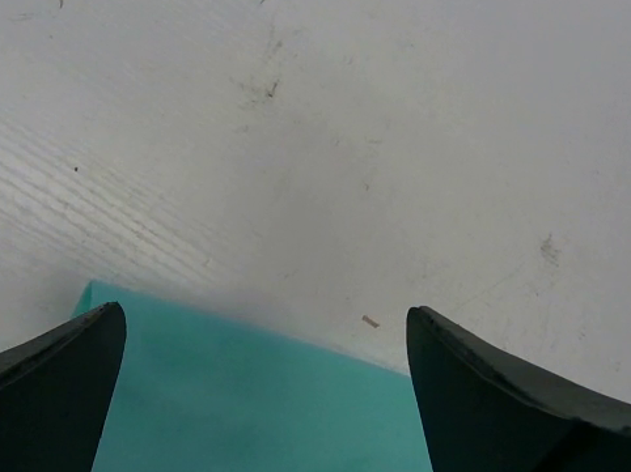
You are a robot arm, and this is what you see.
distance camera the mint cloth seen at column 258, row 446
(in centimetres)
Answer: approx. 23.6 cm
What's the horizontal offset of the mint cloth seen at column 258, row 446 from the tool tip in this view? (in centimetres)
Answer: 0.7 cm to the left
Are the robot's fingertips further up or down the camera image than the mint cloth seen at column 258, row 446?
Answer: up
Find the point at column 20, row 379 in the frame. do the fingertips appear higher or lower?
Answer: higher
